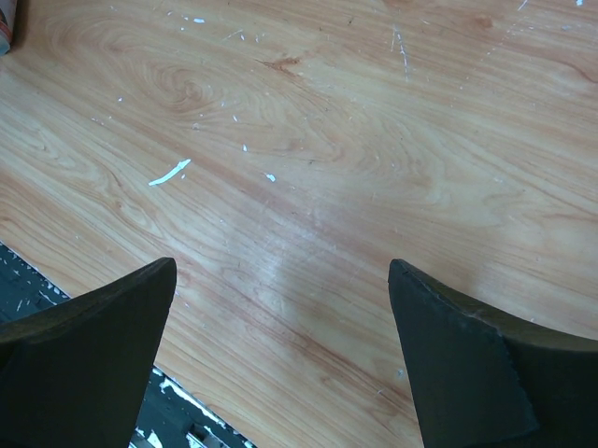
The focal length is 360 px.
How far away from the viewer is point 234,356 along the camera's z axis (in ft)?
0.690

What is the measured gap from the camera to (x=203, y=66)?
24.0cm

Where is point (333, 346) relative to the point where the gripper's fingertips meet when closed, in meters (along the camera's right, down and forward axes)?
(0.026, 0.047, 0.045)

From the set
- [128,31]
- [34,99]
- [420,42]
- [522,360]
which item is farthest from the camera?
[34,99]

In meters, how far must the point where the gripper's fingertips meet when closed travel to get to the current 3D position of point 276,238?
0.063

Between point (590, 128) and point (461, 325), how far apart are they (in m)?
0.149

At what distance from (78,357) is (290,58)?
19.5 cm

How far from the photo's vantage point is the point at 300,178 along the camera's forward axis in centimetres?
21.0

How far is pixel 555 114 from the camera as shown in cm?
17.5

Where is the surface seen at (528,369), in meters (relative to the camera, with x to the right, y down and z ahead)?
(0.038, 0.024, 0.059)

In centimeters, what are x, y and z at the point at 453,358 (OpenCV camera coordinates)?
(3.8, 3.4, 8.8)

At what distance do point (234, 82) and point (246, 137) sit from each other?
0.127 feet

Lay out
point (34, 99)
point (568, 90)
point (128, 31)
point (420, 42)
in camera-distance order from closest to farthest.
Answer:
1. point (568, 90)
2. point (420, 42)
3. point (128, 31)
4. point (34, 99)

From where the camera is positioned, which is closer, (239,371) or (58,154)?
(239,371)

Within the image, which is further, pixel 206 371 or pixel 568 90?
pixel 206 371

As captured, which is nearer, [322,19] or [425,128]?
[425,128]

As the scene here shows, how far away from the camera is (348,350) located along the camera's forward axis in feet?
0.629

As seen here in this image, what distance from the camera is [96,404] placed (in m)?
0.094

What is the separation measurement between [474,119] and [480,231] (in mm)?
58

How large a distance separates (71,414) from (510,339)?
9.7 cm

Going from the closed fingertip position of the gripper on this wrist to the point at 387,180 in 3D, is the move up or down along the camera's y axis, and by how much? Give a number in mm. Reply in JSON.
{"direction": "up", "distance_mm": 42}

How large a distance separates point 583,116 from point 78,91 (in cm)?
32.1

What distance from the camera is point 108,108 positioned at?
26.0 cm

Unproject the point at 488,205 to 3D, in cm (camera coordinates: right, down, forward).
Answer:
(9.5, -0.8, 17.9)

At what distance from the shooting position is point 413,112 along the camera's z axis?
0.195m

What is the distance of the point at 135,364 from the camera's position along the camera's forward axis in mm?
115

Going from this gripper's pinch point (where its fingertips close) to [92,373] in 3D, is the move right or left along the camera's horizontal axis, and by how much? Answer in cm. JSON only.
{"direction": "left", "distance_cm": 4.6}
